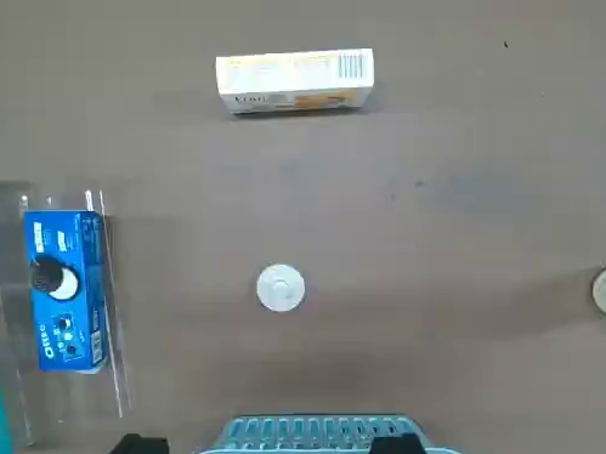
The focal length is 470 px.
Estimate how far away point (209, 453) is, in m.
0.450
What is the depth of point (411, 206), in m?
0.581
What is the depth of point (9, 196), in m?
0.569
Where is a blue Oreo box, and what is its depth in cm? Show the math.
Location: (64, 239)
Endpoints: (63, 210), (70, 371)
Apparent size = sqrt((70 - 63)^2 + (371 - 210)^2) = 161 px
Physical size: about 17.5 cm
Depth = focal length * physical size / apparent size = 470 * 17.5 / 161 = 51.1 cm
